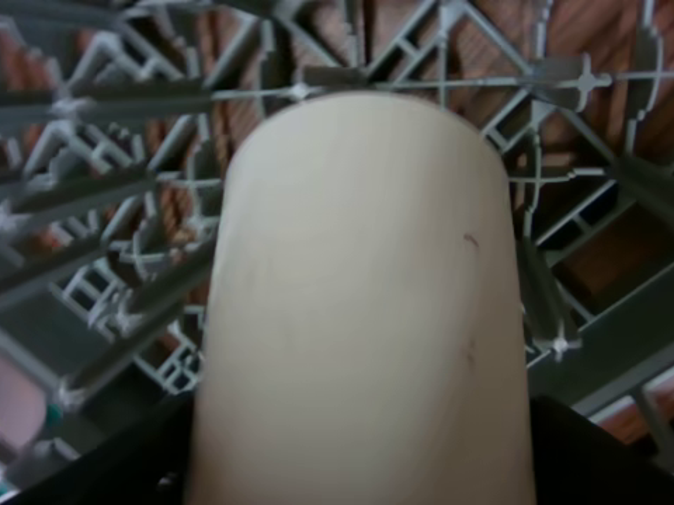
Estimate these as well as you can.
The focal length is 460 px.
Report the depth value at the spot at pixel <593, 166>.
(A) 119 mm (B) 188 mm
B
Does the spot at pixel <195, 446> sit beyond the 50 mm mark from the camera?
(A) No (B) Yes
B
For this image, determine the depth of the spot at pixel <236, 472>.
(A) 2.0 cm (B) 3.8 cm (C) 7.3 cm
C
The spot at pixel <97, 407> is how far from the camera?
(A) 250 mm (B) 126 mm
A
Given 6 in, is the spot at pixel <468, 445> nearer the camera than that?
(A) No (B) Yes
B
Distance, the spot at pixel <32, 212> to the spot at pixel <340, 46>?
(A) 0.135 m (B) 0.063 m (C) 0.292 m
A
